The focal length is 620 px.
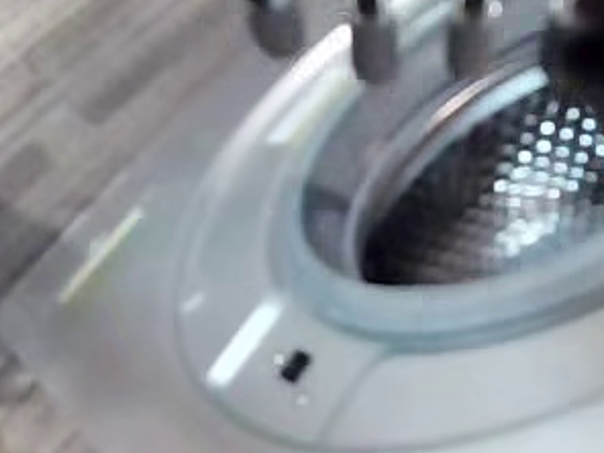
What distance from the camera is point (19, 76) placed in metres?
0.62

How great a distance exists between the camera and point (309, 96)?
0.52 metres

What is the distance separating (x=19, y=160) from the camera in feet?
2.07

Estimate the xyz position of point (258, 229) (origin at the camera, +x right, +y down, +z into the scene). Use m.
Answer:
(-0.026, 0.001, 0.409)

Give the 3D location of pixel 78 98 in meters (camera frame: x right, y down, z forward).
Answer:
(-0.207, -0.124, 0.646)

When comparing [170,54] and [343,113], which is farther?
[170,54]

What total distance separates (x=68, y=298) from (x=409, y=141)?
0.28m

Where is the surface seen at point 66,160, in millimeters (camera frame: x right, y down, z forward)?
(-218, -65, 649)

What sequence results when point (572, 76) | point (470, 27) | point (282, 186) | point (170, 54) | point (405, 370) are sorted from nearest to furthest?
point (572, 76)
point (470, 27)
point (405, 370)
point (282, 186)
point (170, 54)

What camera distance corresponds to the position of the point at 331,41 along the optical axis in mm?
544

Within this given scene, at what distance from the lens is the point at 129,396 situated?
36.5cm

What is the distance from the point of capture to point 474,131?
50.1 centimetres

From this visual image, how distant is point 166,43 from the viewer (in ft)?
2.23

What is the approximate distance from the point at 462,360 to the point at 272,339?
0.12 m

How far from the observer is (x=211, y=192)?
0.49m

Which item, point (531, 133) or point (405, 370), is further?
point (531, 133)

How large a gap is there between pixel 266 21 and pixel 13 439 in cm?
60.0

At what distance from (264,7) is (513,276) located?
14.2cm

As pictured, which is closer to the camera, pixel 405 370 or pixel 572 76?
pixel 572 76

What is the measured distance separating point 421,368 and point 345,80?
12.24 inches

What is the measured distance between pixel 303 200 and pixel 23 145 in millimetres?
342

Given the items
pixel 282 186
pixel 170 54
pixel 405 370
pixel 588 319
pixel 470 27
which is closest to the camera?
pixel 470 27

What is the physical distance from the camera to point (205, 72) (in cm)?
70.5
